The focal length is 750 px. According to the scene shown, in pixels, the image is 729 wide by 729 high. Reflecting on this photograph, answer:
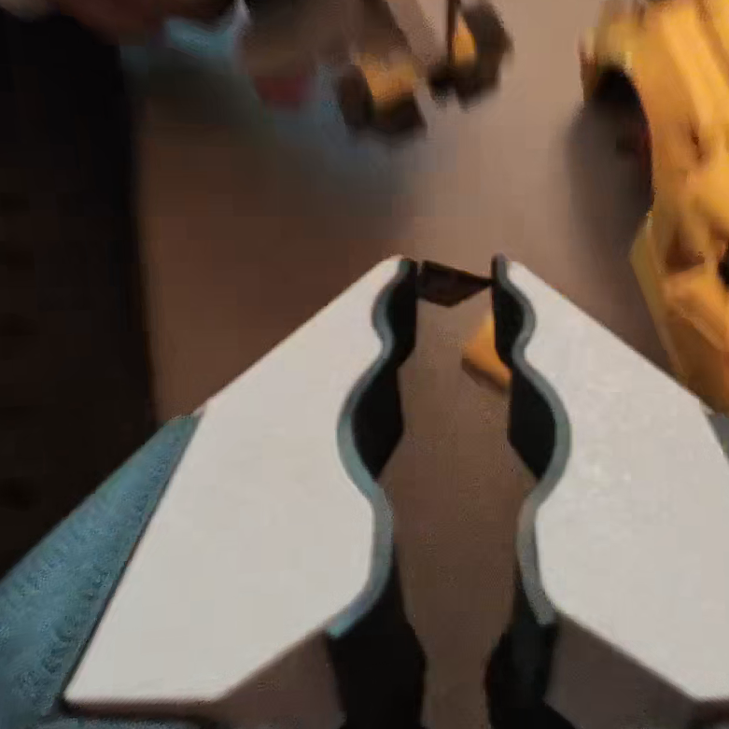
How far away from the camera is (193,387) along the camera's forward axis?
0.21 meters

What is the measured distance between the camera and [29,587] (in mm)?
79

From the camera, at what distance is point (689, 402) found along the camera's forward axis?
0.301 ft

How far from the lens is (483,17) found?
15.6 centimetres

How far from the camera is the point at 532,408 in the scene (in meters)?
0.10

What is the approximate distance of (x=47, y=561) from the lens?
81 mm
